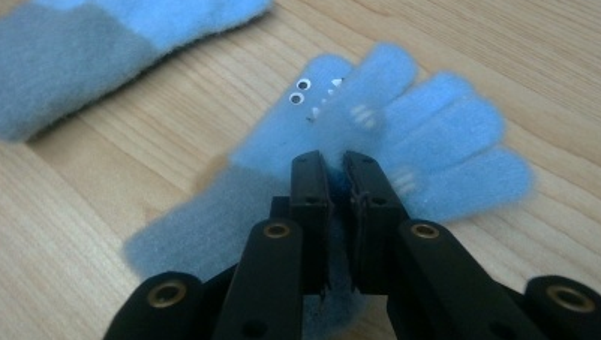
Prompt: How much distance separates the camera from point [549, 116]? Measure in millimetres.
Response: About 128 millimetres from the camera.

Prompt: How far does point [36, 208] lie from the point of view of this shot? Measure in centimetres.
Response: I'd estimate 11 centimetres.

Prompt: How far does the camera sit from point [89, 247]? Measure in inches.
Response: Estimated at 4 inches.

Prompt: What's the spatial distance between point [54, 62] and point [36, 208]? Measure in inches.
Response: Somewhere around 2 inches.

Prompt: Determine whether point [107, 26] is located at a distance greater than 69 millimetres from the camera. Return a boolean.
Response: true

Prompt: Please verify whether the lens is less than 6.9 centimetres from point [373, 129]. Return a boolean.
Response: false

